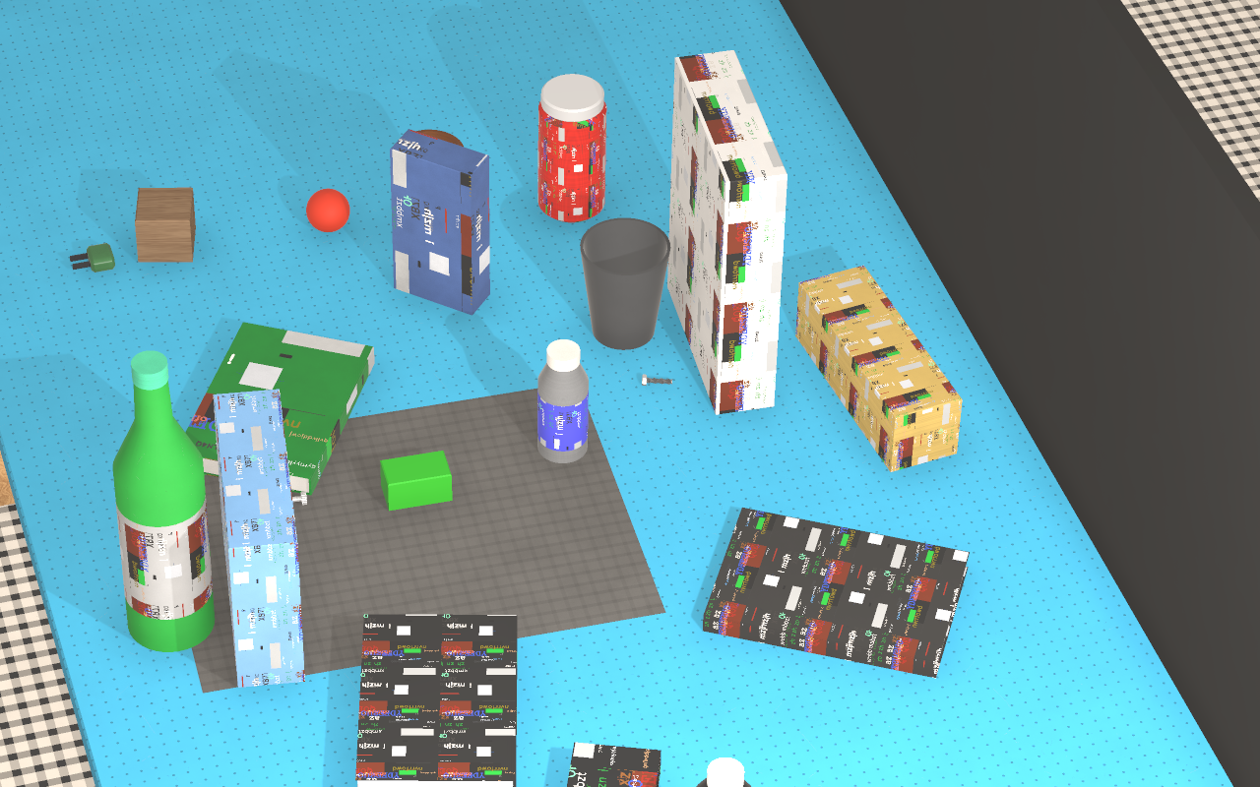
the depth at the block at (415, 480), in metres? Number only.
3.46
Need depth of the cup at (624, 279) from the camera. Report lengths in metres. Number only.
3.58
Checking: how far is point (1095, 688) from point (911, 458), in metres? Number only.
0.31
Now find how far the block at (415, 480) is from the cup at (624, 279). Report lengths in metres. Number only.
0.29
